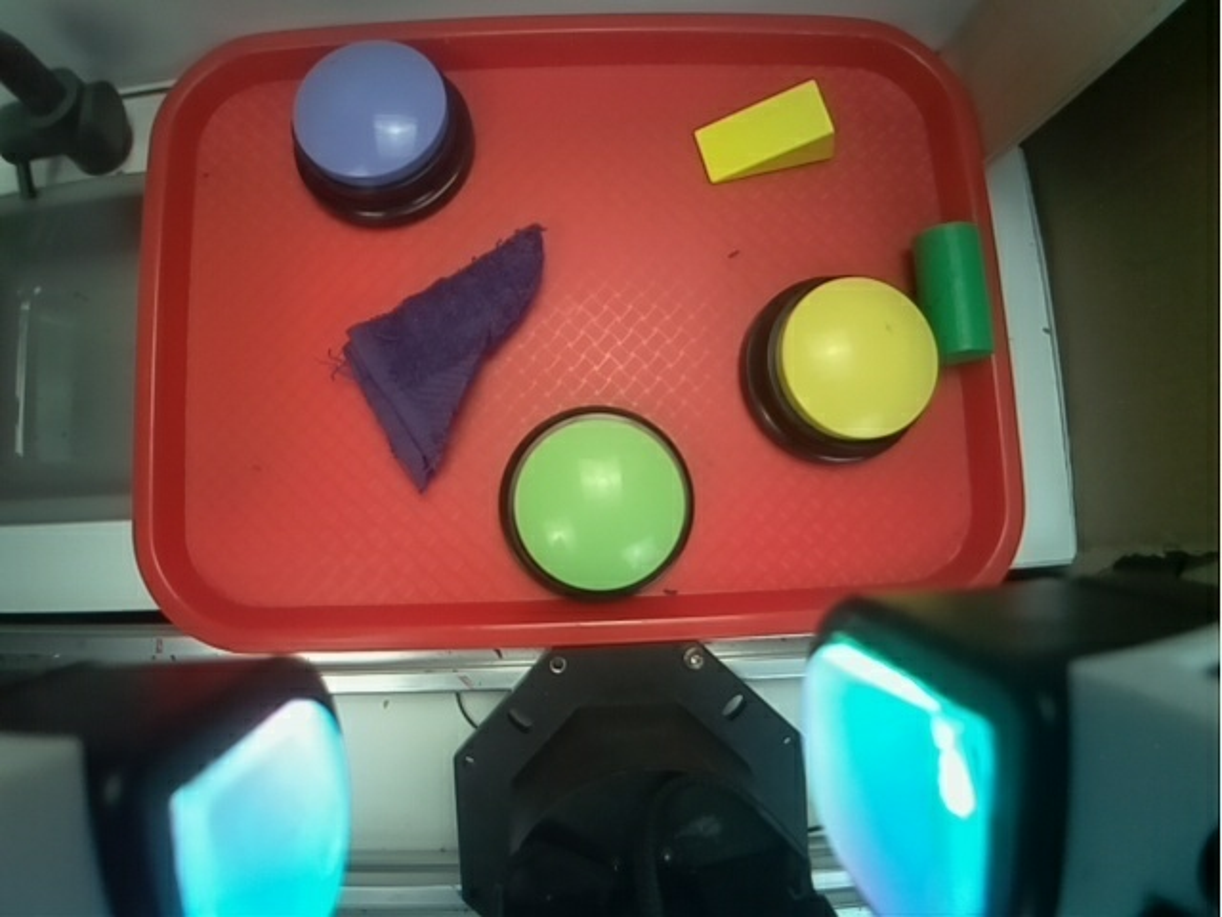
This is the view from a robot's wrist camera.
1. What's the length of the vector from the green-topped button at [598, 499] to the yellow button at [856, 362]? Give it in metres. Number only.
0.133
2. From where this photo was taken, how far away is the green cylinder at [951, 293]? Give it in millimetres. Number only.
306
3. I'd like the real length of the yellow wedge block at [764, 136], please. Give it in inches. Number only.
2.8
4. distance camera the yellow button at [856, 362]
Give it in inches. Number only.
11.2
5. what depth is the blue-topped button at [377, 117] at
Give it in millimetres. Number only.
298
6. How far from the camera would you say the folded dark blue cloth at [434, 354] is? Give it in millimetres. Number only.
313
